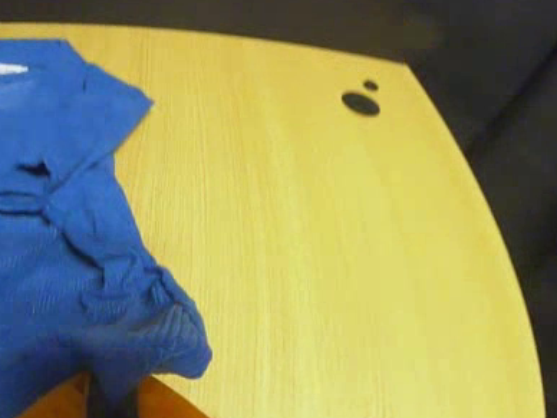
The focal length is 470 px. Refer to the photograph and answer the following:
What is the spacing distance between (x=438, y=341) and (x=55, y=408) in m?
0.37

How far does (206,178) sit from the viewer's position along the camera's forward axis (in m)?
0.45

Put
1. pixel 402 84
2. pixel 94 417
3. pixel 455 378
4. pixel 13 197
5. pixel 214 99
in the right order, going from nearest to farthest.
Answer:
1. pixel 94 417
2. pixel 13 197
3. pixel 455 378
4. pixel 214 99
5. pixel 402 84

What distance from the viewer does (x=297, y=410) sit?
12.64 inches

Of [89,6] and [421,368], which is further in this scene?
[89,6]

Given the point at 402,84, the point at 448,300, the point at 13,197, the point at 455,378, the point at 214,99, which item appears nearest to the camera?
the point at 13,197

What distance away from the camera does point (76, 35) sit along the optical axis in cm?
57.0

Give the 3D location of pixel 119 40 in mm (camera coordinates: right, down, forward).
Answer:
(-207, -271, 581)

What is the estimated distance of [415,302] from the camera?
1.382 feet

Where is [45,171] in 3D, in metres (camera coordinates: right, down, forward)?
(-0.202, -0.038, 0.363)

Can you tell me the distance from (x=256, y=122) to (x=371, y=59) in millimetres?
324

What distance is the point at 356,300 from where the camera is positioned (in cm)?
40.2

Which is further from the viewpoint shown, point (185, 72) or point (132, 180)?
point (185, 72)

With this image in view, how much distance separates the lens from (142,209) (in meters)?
0.40

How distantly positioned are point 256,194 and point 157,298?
0.17 metres

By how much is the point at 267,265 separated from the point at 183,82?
29.4 cm

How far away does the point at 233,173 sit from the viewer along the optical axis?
1.520 feet

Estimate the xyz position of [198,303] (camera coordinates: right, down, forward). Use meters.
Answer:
(-0.061, 0.085, 0.356)

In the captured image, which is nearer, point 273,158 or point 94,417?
point 94,417

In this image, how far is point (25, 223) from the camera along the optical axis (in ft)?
1.09

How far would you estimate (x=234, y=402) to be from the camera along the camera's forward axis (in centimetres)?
31.1

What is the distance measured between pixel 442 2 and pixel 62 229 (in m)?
0.67

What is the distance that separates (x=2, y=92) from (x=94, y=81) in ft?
0.37
